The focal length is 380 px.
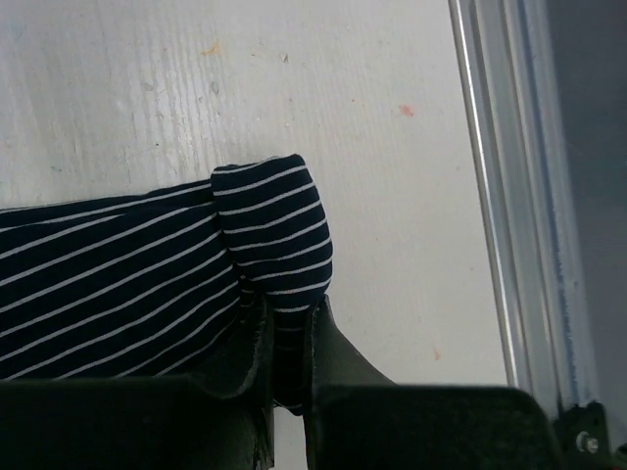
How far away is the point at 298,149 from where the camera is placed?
16.3 centimetres

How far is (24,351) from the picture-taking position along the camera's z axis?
0.352 ft

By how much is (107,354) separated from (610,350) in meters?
0.34

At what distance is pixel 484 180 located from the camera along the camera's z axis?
22.3 centimetres

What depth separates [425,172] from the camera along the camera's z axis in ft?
0.66

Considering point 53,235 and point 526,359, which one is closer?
point 53,235

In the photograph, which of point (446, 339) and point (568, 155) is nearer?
point (446, 339)

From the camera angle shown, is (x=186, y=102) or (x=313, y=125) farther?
(x=313, y=125)

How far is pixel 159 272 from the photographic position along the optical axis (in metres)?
0.12

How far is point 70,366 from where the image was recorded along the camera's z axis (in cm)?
11.3

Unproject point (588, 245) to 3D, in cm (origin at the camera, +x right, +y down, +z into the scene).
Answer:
(19.4, 0.5, 27.3)

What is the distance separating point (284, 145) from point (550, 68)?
0.687 feet

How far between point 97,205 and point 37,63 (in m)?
0.05

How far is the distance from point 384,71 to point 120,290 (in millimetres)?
154

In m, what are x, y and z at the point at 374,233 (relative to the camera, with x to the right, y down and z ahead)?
(0.026, -0.002, 0.183)

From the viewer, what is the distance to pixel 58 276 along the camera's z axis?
0.11 m

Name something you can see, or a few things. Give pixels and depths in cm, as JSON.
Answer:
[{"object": "rail", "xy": [509, 196], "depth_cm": 23.3}, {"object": "striped fabric", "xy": [118, 274], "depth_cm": 11.8}, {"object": "short tube", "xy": [274, 235], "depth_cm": 12.9}]

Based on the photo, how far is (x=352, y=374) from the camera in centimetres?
7.7
